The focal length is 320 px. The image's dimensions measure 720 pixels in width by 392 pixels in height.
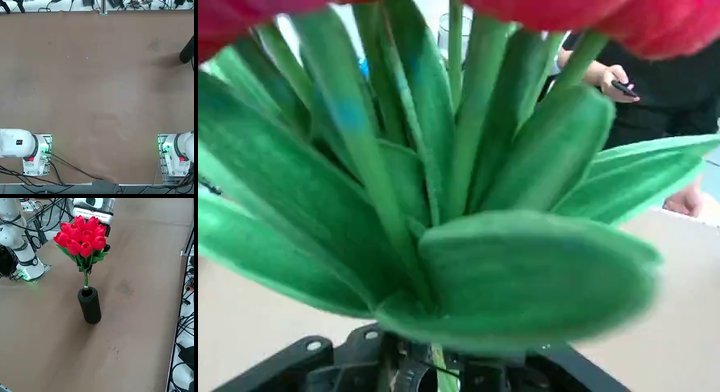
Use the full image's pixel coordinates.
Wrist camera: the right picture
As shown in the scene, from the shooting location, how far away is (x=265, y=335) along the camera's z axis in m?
0.440

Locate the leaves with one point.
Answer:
[467, 246]

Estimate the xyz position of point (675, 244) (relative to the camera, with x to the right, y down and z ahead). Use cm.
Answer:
(47.7, 10.1, 69.7)

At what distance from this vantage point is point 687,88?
0.891 m

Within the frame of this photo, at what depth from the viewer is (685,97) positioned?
90.2 cm

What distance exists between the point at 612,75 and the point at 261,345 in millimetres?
1010

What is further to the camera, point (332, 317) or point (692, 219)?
point (692, 219)

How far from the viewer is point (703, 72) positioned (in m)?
0.859

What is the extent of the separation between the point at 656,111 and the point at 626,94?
0.491 ft

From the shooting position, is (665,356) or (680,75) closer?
(665,356)

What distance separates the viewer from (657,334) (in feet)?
1.868

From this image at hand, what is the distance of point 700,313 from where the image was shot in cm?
61.4

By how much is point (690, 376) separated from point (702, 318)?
0.416 feet

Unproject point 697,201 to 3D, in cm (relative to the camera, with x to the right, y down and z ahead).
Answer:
(66.9, 0.5, 88.5)

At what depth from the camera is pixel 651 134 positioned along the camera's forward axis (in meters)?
0.982

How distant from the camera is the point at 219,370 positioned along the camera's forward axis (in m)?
0.409

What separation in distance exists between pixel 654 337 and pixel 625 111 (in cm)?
68.8

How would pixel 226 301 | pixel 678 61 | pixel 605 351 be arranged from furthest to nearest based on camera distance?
pixel 678 61 > pixel 605 351 > pixel 226 301
